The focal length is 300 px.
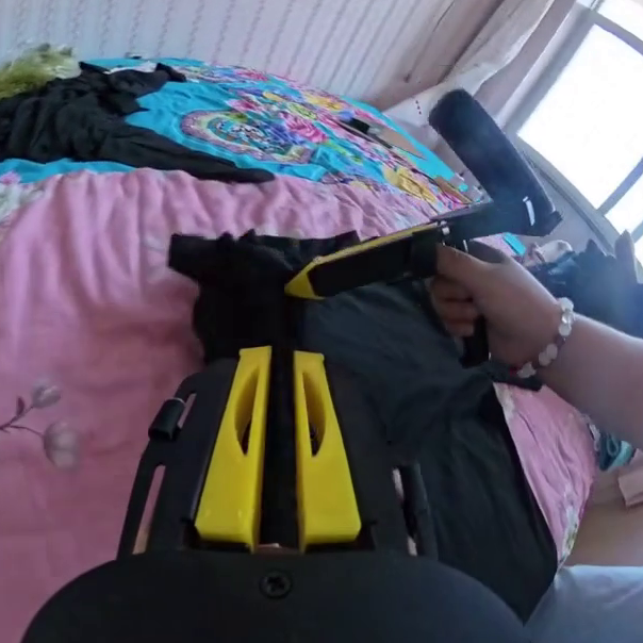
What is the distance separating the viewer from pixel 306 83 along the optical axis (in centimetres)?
151.6

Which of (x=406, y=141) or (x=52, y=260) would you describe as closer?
(x=52, y=260)

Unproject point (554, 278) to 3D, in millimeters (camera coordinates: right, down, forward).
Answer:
(601, -121, 643)

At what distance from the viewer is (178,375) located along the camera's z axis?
0.249 meters

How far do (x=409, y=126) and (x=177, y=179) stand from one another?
1.966 meters

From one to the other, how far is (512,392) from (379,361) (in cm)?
32.3

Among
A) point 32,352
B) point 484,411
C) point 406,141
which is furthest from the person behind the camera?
point 406,141

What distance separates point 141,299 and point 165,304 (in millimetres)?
27

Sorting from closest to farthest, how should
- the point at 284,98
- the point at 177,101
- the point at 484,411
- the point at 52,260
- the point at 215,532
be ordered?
1. the point at 215,532
2. the point at 52,260
3. the point at 484,411
4. the point at 177,101
5. the point at 284,98

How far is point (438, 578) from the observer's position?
4.3 centimetres

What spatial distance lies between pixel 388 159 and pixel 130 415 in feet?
3.728

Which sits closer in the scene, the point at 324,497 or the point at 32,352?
the point at 324,497

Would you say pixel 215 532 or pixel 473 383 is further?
pixel 473 383

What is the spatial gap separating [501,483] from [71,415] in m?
0.523

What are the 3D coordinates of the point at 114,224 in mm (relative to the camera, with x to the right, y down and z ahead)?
(-262, -132, 318)

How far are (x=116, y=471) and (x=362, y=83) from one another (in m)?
2.306

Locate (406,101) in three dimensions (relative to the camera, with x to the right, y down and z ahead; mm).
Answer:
(595, -1474, 1683)

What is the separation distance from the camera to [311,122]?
93.8 centimetres

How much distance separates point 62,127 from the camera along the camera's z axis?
0.368 m

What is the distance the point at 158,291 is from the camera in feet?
0.941

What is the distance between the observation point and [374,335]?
0.398m

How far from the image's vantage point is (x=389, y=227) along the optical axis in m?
0.599

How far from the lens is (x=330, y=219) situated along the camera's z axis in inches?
20.85
